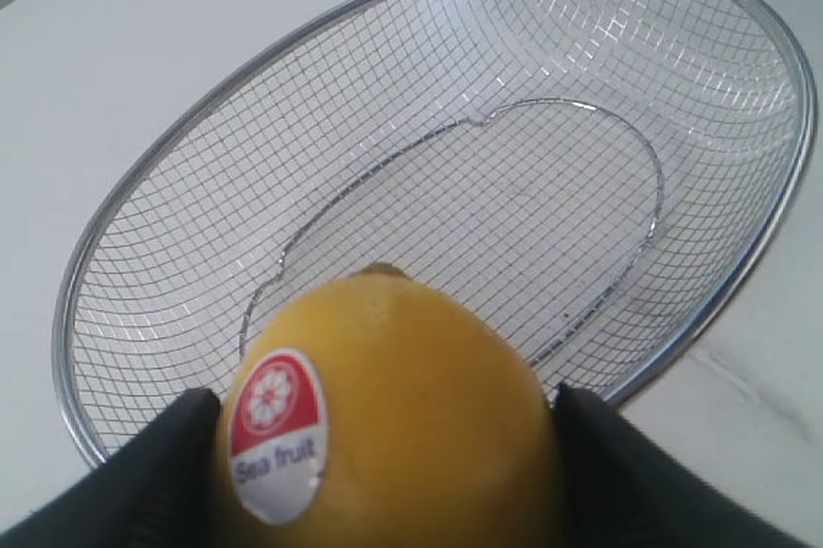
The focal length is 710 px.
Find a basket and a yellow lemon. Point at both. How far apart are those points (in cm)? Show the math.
Basket: at (85, 247), depth ≈ 27.5 cm
Yellow lemon: at (389, 447), depth ≈ 9.0 cm
Offset in the image plane ≈ 11.7 cm
Depth offset = 27.5 - 9.0 = 18.5 cm
Straight-line distance = √(offset in the image plane² + depth offset²) = √(11.7² + 18.5²) = 21.9 cm
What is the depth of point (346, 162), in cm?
35.2
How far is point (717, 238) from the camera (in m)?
0.270
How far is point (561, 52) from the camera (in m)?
0.345
